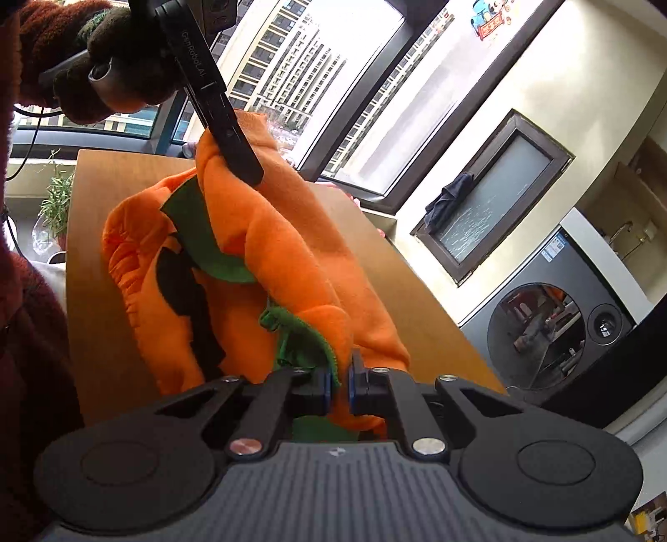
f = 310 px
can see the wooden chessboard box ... no
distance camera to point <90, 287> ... 19.0 centimetres
